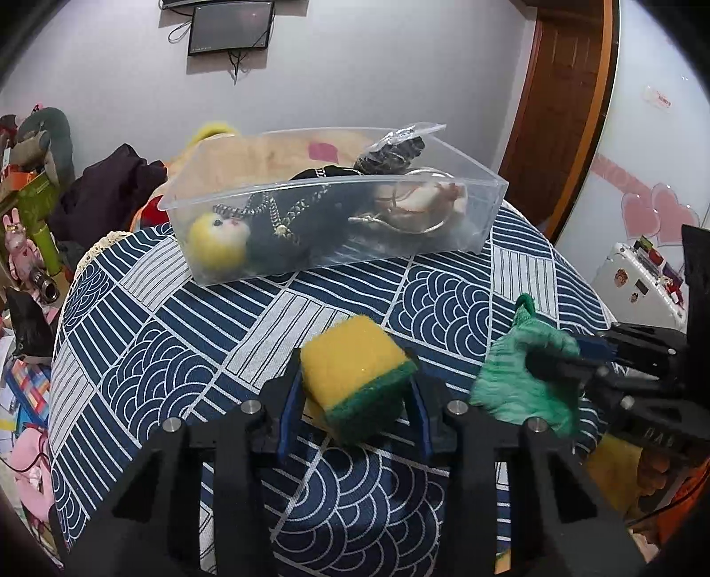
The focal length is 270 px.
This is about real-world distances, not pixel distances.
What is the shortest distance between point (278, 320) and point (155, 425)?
0.104 metres

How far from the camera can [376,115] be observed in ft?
4.610

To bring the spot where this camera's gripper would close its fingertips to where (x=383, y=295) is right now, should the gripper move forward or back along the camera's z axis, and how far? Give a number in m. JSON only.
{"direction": "forward", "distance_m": 0.060}

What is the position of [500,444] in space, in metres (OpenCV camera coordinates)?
(0.043, 0.046, 0.063)

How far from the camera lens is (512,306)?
19.7 centimetres

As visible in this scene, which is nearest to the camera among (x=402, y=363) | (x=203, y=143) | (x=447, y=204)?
(x=402, y=363)

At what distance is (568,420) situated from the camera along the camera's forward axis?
0.099 m

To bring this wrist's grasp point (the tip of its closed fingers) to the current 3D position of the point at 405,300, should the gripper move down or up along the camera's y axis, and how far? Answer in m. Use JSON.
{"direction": "up", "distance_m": 0.026}

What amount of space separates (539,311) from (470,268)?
0.074 m

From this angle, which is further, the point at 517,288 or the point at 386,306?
the point at 517,288

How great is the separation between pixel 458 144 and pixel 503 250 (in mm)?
1942

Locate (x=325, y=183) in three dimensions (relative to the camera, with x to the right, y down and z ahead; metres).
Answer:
(-0.018, -0.061, 0.153)

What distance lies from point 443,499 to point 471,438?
0.243 ft

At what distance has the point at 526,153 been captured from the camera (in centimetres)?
166.9

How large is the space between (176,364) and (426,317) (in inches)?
6.54

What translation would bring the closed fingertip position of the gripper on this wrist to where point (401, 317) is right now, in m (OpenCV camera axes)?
(0.031, -0.015, 0.048)

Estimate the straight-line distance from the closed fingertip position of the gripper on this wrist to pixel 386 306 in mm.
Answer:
62

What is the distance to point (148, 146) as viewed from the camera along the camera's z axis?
978mm

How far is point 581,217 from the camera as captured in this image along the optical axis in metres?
0.924

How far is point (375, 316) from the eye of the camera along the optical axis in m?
0.177

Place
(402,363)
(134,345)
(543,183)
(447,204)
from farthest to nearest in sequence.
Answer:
(543,183)
(447,204)
(134,345)
(402,363)

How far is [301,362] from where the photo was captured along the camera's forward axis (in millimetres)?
103

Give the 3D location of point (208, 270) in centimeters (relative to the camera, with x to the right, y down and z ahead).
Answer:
(-10.3, -1.2, 17.2)

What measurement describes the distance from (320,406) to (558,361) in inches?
4.88

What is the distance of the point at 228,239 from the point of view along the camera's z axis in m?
0.160

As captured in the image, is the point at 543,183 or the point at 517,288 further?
the point at 543,183

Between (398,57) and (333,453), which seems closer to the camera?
(333,453)
